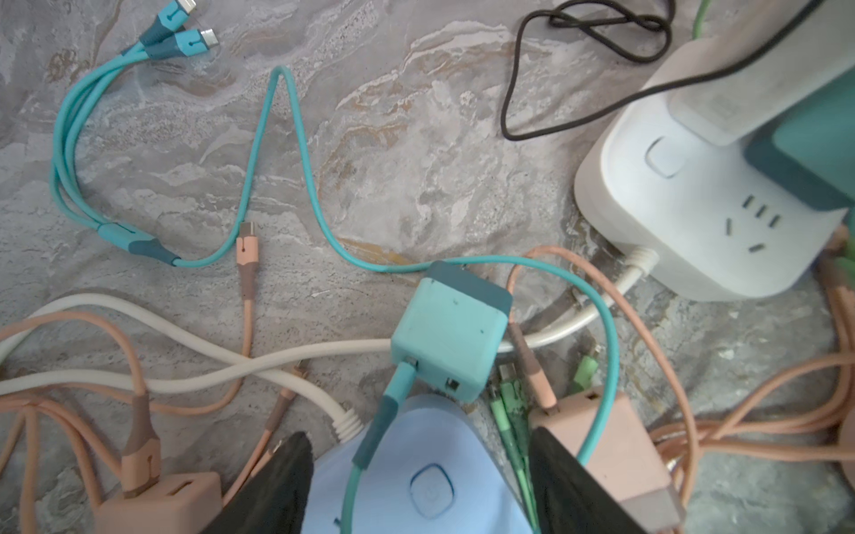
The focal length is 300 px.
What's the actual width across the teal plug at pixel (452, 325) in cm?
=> 4.0 centimetres
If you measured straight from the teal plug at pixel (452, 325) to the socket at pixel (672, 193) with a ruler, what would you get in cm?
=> 11.1 centimetres
